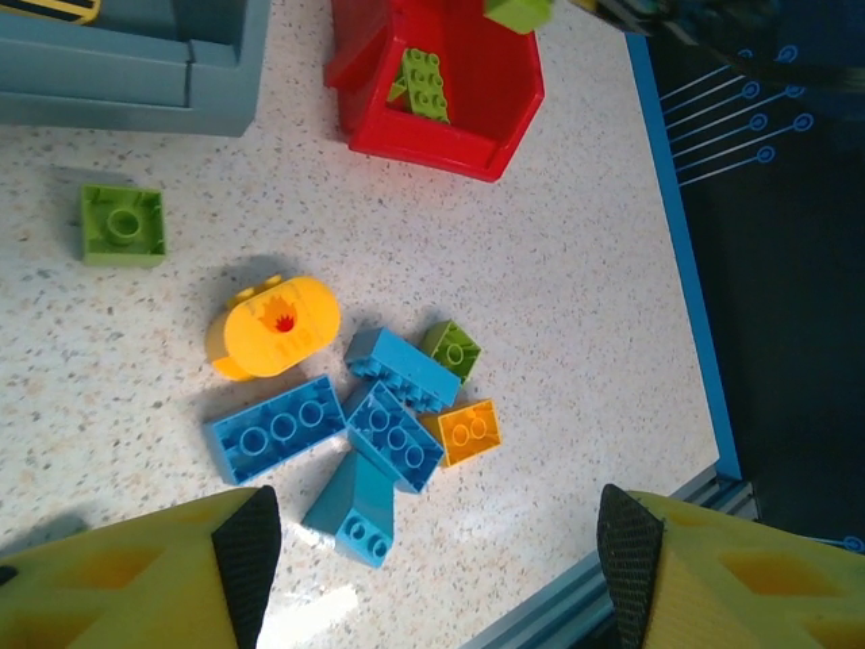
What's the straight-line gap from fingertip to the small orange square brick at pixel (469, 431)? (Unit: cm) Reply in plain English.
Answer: Estimated at 24.6 centimetres.
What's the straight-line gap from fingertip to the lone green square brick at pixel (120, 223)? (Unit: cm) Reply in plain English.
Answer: Estimated at 21.2 centimetres.
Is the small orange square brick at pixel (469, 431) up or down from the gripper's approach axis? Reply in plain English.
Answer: You'd move down.
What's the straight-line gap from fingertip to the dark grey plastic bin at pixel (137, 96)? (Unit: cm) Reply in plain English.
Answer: Estimated at 21.7 centimetres.
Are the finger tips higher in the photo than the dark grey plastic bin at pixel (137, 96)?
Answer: No.
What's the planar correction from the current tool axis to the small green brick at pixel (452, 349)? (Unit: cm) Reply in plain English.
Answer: You'd move 0.7 centimetres right and 9.7 centimetres down.
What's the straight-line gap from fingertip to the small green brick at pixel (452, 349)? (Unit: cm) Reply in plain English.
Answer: Estimated at 24.9 centimetres.
